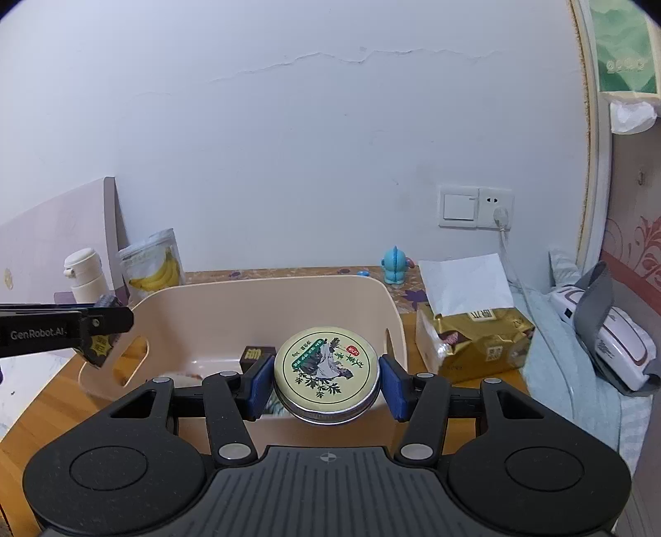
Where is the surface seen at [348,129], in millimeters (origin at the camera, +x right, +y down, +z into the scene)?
(39, -316, 546)

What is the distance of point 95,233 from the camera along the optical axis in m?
0.624

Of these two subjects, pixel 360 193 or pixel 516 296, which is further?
pixel 360 193

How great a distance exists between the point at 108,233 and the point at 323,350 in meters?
0.765

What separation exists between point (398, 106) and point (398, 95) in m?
0.025

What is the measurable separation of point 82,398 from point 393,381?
1.539 feet

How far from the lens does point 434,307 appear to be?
0.357 meters

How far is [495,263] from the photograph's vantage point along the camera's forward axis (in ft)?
1.247

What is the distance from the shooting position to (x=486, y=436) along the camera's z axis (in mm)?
58

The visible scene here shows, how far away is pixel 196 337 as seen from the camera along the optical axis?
1.270ft

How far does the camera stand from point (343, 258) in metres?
0.672

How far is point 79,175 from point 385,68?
845 millimetres

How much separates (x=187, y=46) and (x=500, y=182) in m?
0.752

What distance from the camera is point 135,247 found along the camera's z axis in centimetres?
47.1

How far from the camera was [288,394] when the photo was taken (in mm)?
120

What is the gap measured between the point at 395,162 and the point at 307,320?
1.255ft

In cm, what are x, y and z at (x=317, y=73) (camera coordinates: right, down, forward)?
(-2.1, -42.5, 49.7)

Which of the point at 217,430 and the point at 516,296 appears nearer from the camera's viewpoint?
the point at 217,430

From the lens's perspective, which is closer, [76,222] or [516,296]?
[516,296]

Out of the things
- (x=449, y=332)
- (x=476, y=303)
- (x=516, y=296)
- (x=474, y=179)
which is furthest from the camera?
(x=474, y=179)

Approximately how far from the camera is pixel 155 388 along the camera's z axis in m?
0.080

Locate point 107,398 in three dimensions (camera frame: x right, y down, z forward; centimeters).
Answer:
(-17.7, 8.7, 19.0)

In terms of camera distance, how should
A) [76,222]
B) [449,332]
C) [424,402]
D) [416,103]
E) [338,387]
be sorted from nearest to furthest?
[424,402], [338,387], [449,332], [416,103], [76,222]
